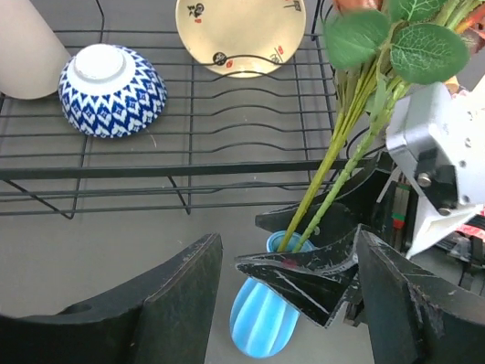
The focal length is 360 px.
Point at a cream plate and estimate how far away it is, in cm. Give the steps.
Pixel: (231, 16)
Opposite edges: (177, 26), (304, 26)
Apparent size = 304 − 177 = 127 px
Actual size ≈ 15.1 cm
Depth = focal length × actual size ÷ apparent size = 360 × 15.1 ÷ 127 = 42.8 cm
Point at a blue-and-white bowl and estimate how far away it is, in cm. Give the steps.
Pixel: (111, 91)
Opposite edges: (112, 46), (112, 137)
Apparent size = 137 − 46 = 91 px
Actual size ≈ 9.7 cm
Depth = focal length × actual size ÷ apparent size = 360 × 9.7 ÷ 91 = 38.4 cm
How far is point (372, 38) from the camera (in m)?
0.182
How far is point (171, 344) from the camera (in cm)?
8.8
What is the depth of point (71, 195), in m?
0.384
